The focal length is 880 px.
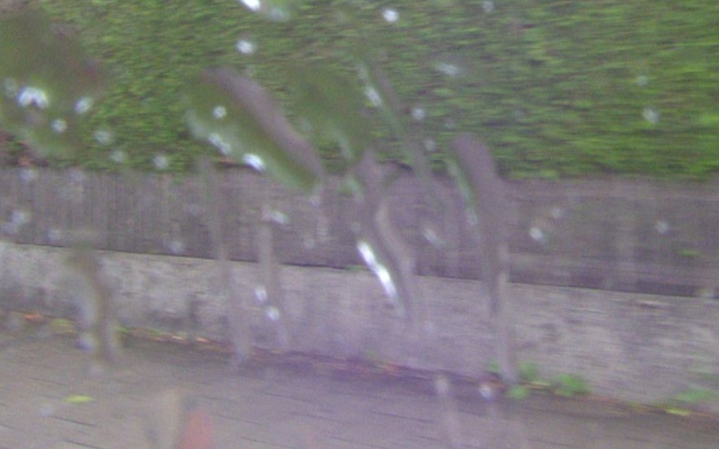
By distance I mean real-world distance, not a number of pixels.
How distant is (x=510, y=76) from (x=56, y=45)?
376cm

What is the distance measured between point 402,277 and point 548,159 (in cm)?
112

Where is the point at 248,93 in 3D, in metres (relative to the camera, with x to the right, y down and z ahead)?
(-0.68, -0.78, 5.47)

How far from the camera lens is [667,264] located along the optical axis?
4126mm

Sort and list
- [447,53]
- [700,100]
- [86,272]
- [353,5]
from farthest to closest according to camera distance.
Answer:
[86,272] → [353,5] → [447,53] → [700,100]

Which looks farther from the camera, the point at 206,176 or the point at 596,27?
the point at 206,176

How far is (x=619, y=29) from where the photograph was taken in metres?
4.05

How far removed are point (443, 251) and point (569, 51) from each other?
1270 mm

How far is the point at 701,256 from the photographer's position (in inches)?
157

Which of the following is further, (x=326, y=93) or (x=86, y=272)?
(x=86, y=272)

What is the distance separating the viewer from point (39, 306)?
22.7 ft

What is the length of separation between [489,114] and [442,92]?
30cm

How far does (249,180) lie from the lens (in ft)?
18.6

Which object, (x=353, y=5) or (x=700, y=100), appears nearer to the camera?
(x=700, y=100)

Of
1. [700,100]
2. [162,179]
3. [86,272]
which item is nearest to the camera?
[700,100]

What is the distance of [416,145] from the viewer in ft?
15.8

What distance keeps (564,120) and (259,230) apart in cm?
216

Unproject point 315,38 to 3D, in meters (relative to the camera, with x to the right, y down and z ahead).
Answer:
(-0.25, -1.04, 5.12)

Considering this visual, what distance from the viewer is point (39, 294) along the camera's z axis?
6913 mm

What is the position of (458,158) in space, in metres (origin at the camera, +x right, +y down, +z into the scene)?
(0.53, -0.34, 4.69)

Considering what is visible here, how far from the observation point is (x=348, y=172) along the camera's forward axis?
5.19 meters

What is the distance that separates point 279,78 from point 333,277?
1.18m

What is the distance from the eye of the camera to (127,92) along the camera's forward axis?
6.22 m
